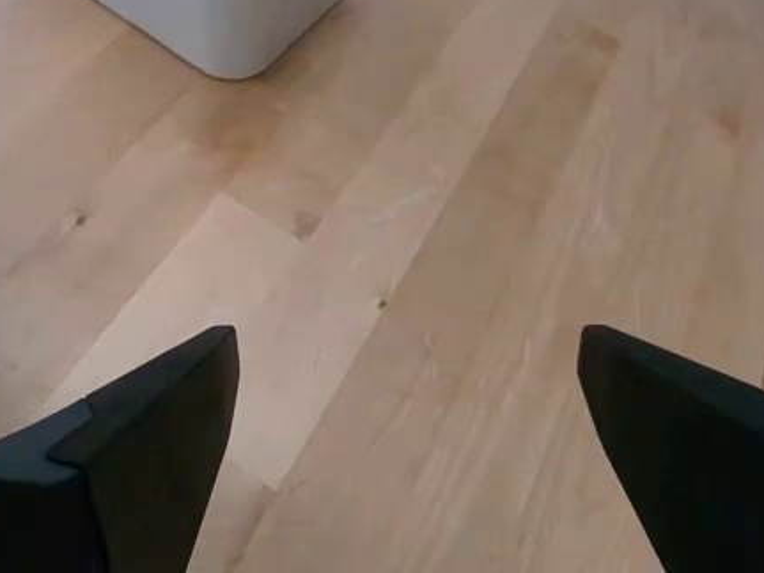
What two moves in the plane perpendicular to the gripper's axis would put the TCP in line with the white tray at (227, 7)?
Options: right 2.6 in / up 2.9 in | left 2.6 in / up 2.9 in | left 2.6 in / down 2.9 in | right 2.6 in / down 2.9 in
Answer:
left 2.6 in / up 2.9 in
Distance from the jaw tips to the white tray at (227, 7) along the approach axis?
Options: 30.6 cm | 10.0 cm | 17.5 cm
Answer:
17.5 cm
